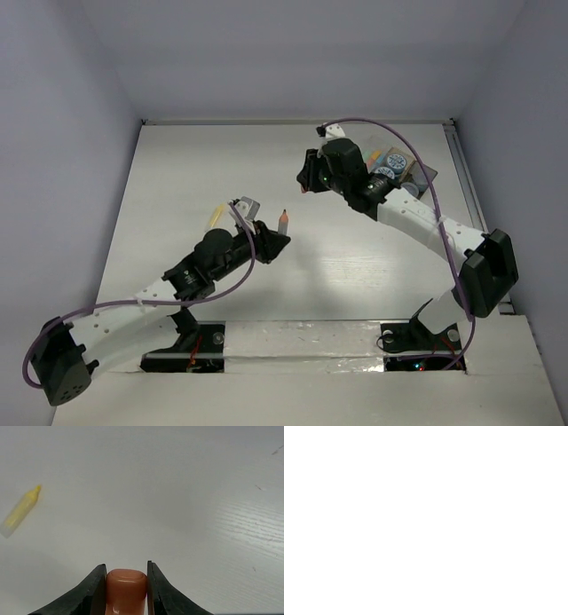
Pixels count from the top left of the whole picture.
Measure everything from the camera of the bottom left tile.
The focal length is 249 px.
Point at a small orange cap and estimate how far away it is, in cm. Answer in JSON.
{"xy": [125, 601], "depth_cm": 13.9}
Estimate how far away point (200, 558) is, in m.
0.327
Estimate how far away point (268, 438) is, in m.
0.320
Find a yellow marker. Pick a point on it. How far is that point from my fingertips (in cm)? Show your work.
Where the fingertips would meet: at (127, 569), depth ≈ 14.9 cm
Yellow marker: at (19, 512), depth ≈ 41.4 cm
Ahead = object depth − fingertip depth = 41.4 − 14.9 = 26.5 cm
Right of the fingertips ≈ -19.0 cm
Down from the fingertips ≈ -6.1 cm
Straight-line distance = √(ahead² + right² + down²) = √(26.5² + (-19.0)² + (-6.1)²) = 33.2 cm
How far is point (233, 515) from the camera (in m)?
0.321
